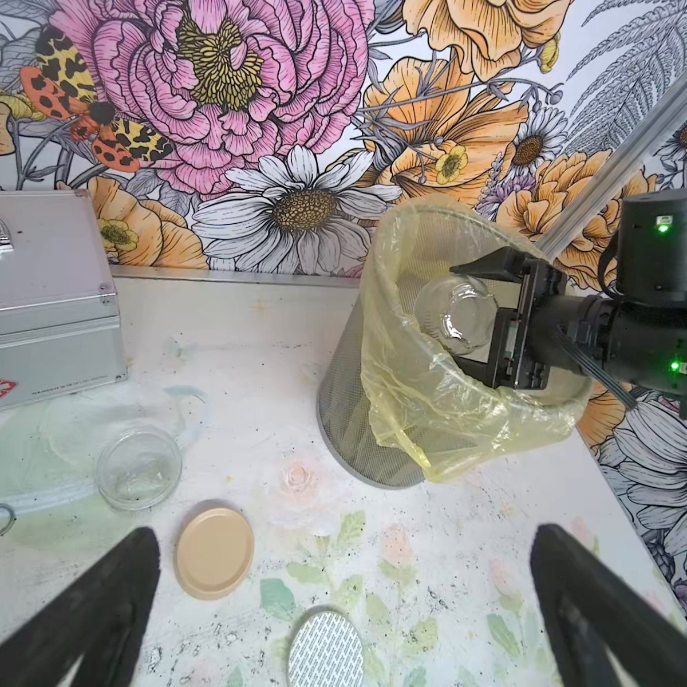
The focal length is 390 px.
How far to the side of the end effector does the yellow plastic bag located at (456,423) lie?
Right: 8.4 centimeters
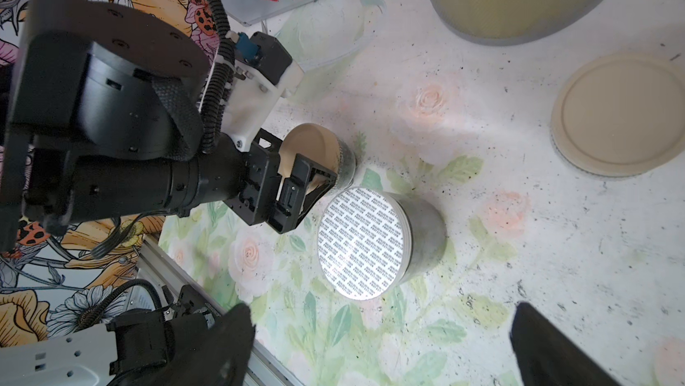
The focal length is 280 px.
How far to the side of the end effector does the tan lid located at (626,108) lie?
Right: 17.1 centimeters
